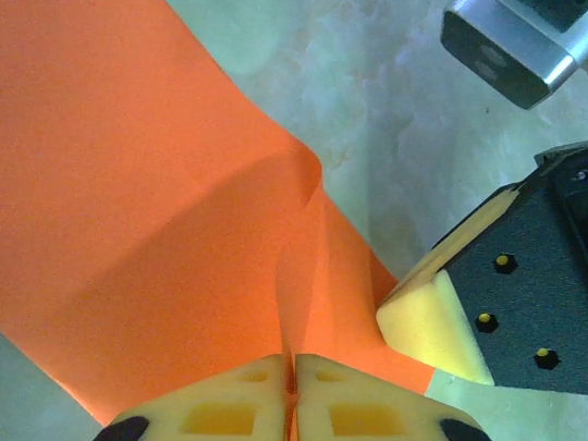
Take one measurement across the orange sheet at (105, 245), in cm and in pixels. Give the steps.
Real size ≈ 9.9 cm
Endpoints: (8, 337), (254, 106)
Size in the image = √((254 − 8)² + (337 − 106)²) = 337 px
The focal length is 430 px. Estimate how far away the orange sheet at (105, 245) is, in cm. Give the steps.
Distance = focal length × real size / size in the image = 430 × 9.9 / 337 = 12.6 cm
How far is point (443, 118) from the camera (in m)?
0.213
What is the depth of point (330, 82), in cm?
17.5
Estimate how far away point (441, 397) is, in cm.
16.2
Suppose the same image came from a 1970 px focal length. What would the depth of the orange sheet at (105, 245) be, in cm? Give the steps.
Distance = focal length × real size / size in the image = 1970 × 9.9 / 337 = 57.9 cm
